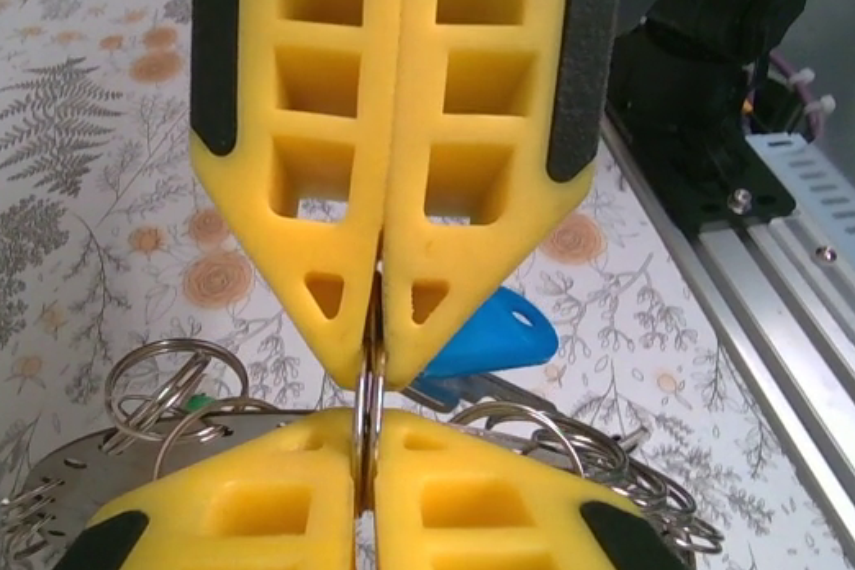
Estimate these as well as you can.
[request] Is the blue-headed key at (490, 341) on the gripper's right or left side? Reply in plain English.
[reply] To center on the blue-headed key at (490, 341), the arm must translate right.
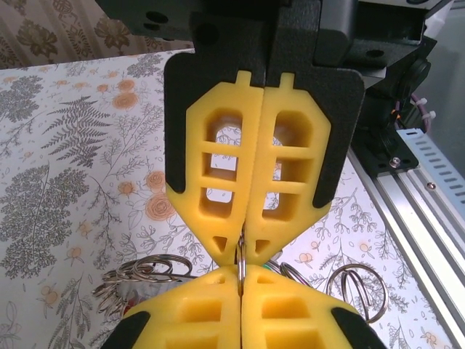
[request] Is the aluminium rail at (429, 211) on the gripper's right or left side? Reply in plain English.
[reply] To center on the aluminium rail at (429, 211), the arm must translate right.
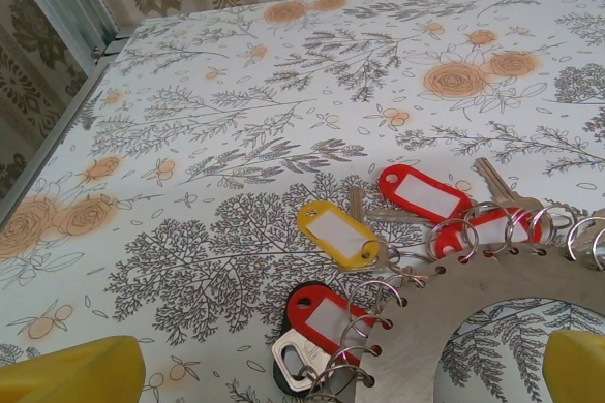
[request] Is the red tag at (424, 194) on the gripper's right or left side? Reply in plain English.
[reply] To center on the red tag at (424, 194), the arm must translate right.
